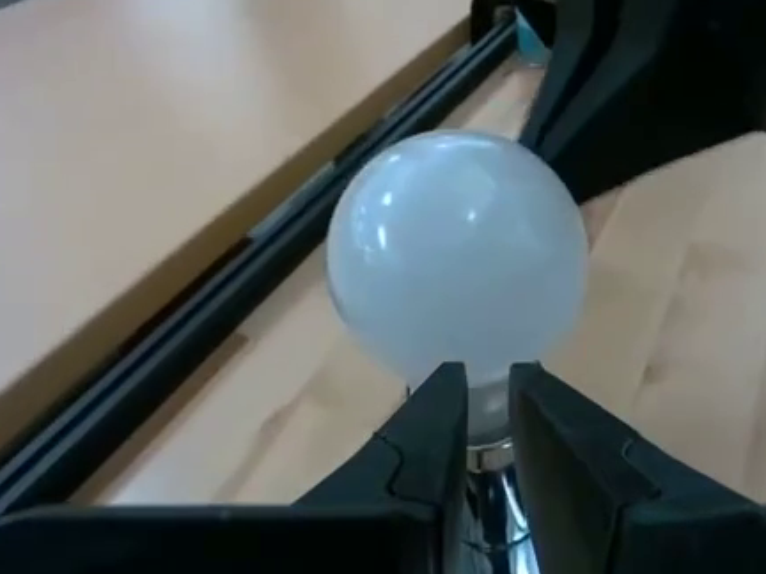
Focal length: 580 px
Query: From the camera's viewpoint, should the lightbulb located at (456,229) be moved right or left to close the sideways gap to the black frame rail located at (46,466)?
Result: left
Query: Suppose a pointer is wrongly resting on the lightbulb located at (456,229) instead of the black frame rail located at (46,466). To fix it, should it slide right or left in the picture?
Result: left
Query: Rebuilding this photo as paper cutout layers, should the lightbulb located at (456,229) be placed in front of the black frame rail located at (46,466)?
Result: yes
